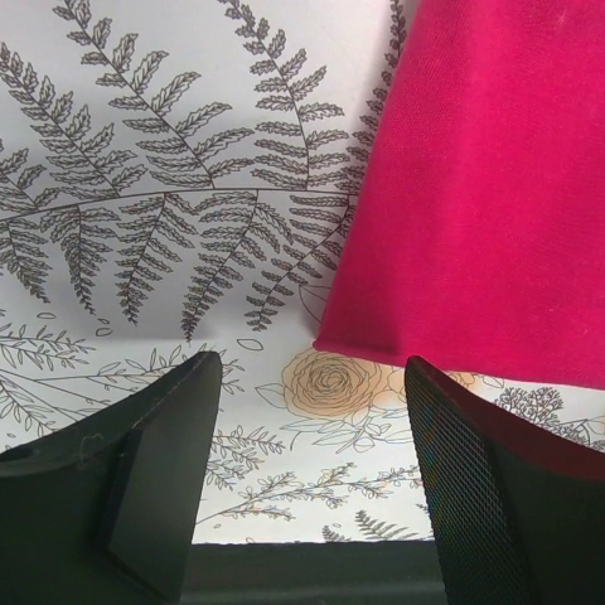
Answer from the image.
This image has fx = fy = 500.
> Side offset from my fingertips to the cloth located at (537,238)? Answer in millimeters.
right 67mm
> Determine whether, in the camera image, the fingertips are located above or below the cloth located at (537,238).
below
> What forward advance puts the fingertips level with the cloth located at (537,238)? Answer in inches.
1.0in
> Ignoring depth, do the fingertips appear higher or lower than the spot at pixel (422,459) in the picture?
higher
